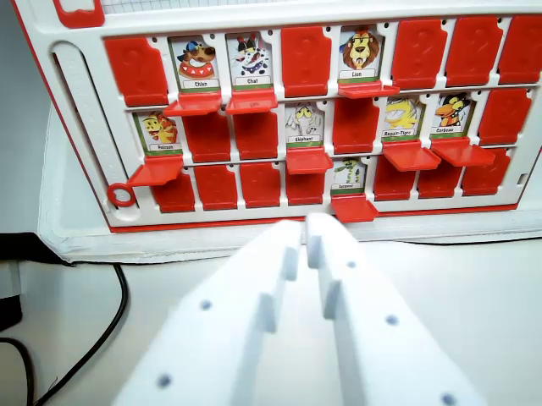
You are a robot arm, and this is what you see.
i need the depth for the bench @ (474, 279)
Roughly 22.7 cm
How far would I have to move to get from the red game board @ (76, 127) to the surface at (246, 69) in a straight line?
Roughly 11.3 cm
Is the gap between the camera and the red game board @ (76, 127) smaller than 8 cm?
No
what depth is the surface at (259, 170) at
Roughly 20.4 cm
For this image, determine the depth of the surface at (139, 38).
Roughly 16.2 cm
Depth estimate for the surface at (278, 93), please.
Roughly 17.6 cm
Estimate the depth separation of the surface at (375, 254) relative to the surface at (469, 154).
Roughly 5.2 cm
